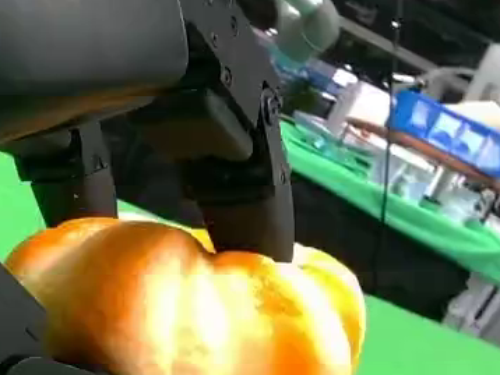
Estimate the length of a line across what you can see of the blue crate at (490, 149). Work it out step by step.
Actual size ≈ 6.4 cm
Edge pixels: (448, 152), (465, 117)
Apparent size = √((465 - 448)² + (152 - 117)²) = 39 px
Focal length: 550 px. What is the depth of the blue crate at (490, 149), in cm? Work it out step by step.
Depth = focal length · actual size / apparent size = 550 · 6.4 / 39 = 90.3 cm
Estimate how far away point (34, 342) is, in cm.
9.4
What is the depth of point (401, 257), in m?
0.90
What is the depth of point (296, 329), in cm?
12.9
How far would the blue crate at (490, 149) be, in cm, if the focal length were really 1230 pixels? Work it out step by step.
Depth = focal length · actual size / apparent size = 1230 · 6.4 / 39 = 201.8 cm
